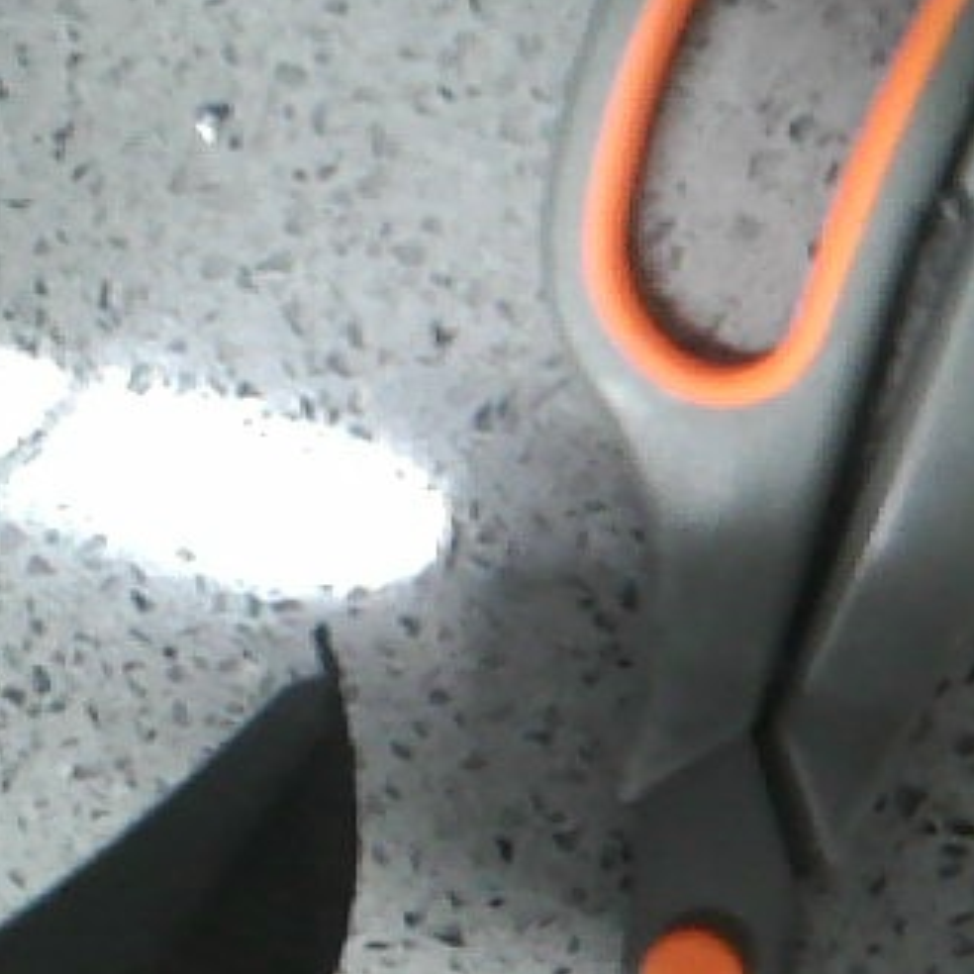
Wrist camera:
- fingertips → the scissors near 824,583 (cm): 2.3
